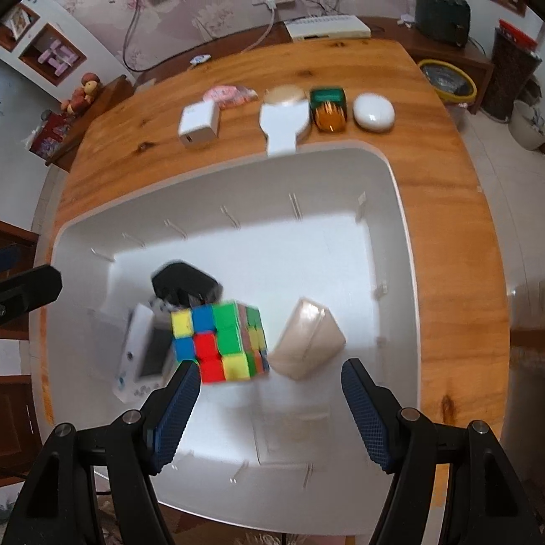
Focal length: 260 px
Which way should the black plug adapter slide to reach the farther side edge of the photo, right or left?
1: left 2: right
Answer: 2
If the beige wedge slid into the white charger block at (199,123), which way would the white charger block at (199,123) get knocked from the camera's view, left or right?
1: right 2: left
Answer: 2
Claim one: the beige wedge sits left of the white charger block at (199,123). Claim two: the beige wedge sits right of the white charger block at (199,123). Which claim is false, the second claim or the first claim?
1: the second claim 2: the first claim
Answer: 2
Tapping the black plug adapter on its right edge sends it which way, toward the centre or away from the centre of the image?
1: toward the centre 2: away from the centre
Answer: 2
